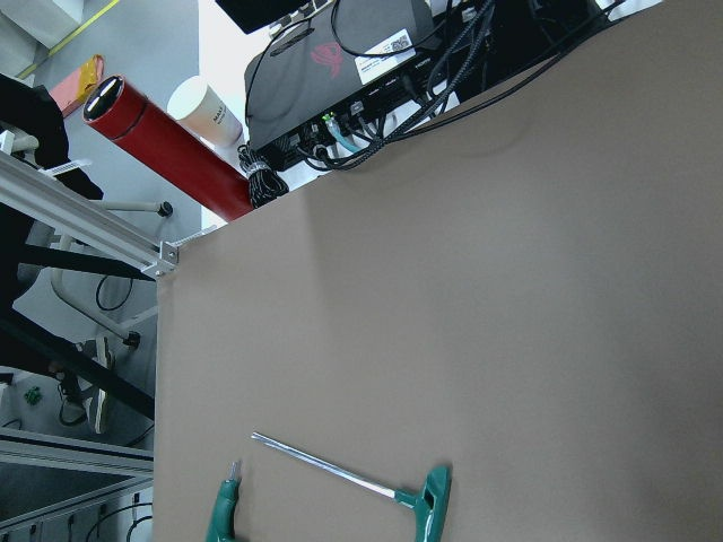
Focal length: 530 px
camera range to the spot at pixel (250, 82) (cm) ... 74.6
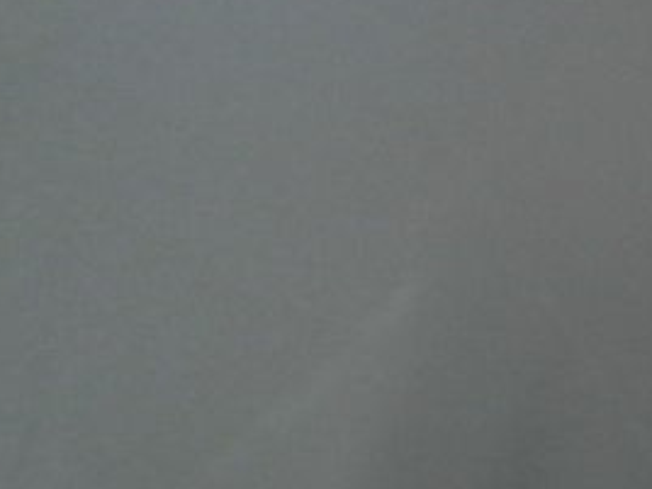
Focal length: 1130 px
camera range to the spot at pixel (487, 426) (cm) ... 18.6
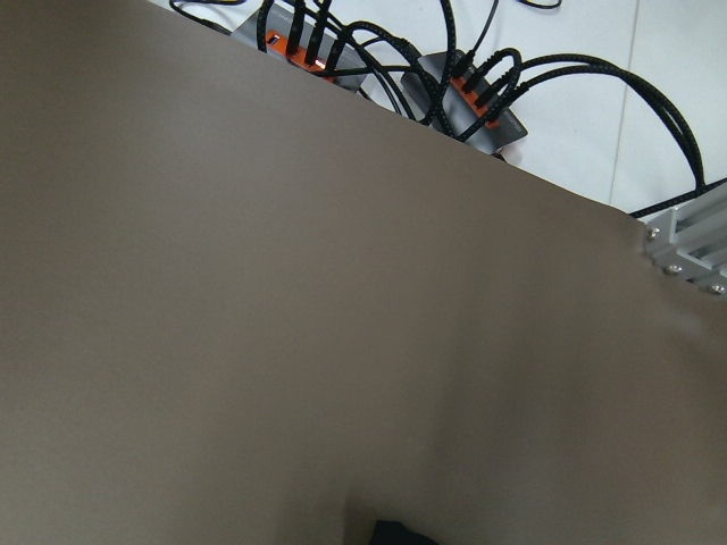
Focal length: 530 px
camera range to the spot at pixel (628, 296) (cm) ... 32.7
